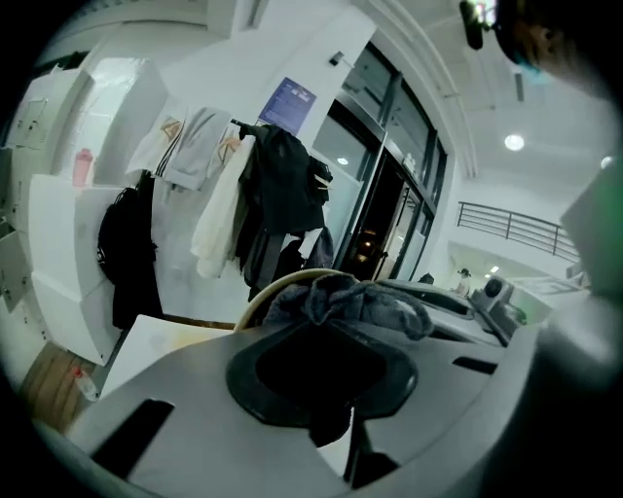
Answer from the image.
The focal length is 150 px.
**Which of point column 341, row 163 or point column 225, row 231 is the shorter distance from the camera? Tell me briefly.**
Should be point column 225, row 231.

**Compute the norm of the vector from point column 341, row 163 to point column 326, row 165. Use metres. A rough figure will do. Tell me briefly.**
Roughly 1.0 m in a straight line.

**How far off is point column 343, row 247 from point column 233, row 230? Use metres. A rough figure will do. Tell me briefly.**
My estimate is 1.3 m.

